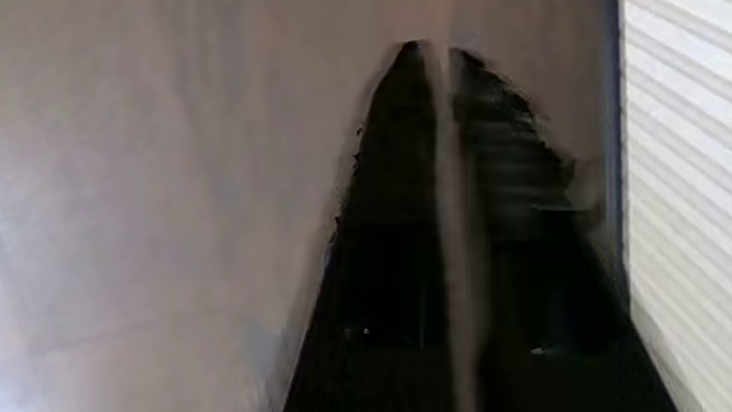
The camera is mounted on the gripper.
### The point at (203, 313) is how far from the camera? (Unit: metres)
0.583 m.

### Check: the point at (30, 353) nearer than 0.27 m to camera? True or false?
False.

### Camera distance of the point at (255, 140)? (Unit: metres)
0.536 m.

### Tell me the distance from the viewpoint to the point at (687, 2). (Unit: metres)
0.360 m.

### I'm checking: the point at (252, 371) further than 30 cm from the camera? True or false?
True.

